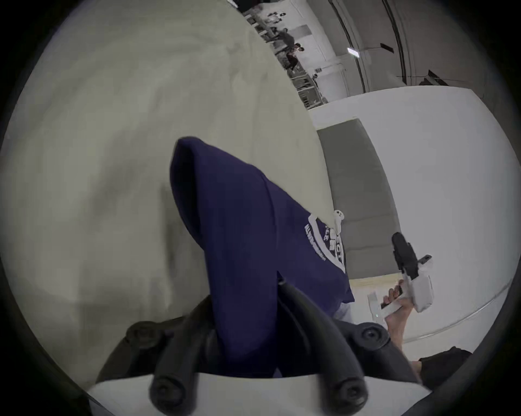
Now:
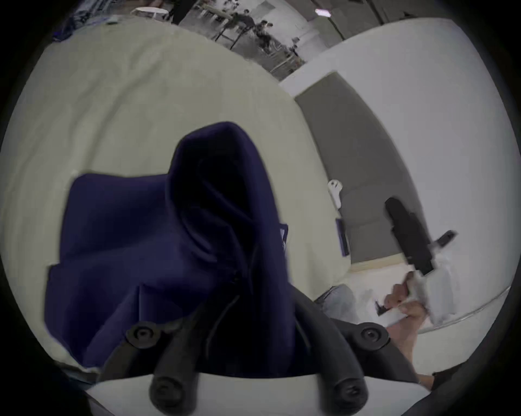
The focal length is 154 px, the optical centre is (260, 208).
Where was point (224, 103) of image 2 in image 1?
[294, 124]
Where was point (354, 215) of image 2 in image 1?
[350, 241]
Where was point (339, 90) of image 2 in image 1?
[357, 136]
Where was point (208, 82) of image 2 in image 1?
[285, 101]
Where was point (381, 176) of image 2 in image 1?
[377, 214]
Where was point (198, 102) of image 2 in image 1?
[285, 116]
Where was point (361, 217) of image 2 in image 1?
[356, 243]
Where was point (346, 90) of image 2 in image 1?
[363, 138]
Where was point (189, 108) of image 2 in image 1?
[282, 119]
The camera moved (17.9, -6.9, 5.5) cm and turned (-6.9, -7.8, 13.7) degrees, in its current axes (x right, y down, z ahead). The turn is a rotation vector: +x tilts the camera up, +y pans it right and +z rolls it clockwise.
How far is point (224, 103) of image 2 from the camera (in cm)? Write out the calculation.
In image 1: (294, 124)
Lens distortion: too large to triangulate
Depth: about 32.0 cm
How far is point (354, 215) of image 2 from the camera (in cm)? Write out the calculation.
In image 1: (350, 241)
Lens distortion: too large to triangulate
Depth: about 61.1 cm
